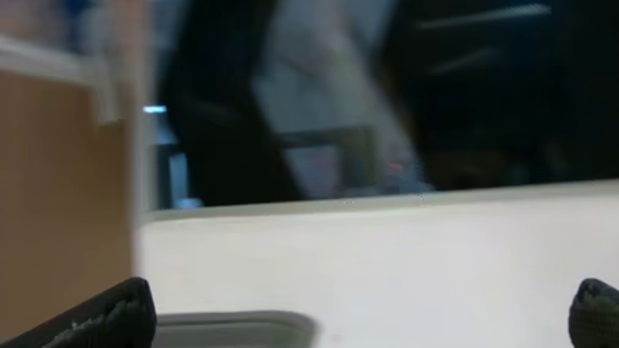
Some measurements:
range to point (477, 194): 0.637 m
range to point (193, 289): 0.757 m
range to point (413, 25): 0.698 m
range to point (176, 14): 0.833 m
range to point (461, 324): 0.624 m
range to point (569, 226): 0.586 m
